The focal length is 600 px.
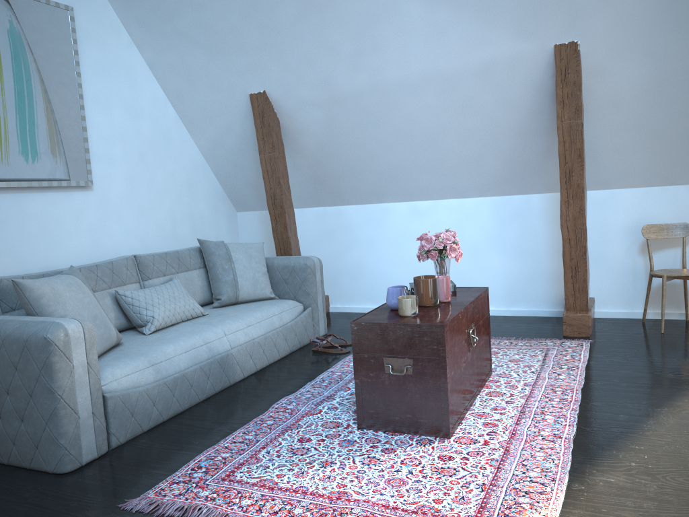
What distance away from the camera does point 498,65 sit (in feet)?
12.7

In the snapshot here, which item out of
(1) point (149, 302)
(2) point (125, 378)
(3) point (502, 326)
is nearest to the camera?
(2) point (125, 378)

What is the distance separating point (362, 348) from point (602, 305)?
2.62 m

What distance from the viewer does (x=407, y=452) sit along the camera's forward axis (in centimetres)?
240

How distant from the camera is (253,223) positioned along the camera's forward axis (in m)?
5.65

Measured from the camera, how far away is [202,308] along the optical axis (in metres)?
3.80

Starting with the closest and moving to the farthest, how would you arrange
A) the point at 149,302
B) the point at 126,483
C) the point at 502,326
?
the point at 126,483 < the point at 149,302 < the point at 502,326

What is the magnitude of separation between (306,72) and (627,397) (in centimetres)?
296

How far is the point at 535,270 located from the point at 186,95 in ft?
10.1

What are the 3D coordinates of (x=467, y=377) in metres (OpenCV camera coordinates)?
(0.57, 0.55, 2.79)

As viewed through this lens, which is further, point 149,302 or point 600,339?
point 600,339

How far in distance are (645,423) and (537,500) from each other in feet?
2.81

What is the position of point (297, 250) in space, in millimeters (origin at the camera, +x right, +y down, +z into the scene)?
(-391, -69, 4922)

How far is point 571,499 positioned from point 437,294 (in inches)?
44.0

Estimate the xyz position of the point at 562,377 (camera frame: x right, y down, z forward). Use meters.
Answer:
(1.15, 0.63, 3.15)

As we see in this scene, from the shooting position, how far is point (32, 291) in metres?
2.71

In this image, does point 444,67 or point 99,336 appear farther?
point 444,67

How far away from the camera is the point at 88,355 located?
2.50m

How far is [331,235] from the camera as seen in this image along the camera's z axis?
5327 mm

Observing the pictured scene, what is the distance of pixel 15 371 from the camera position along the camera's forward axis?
7.94 ft

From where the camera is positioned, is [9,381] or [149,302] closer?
[9,381]

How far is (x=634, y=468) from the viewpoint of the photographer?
2.14m

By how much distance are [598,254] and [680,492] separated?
107 inches
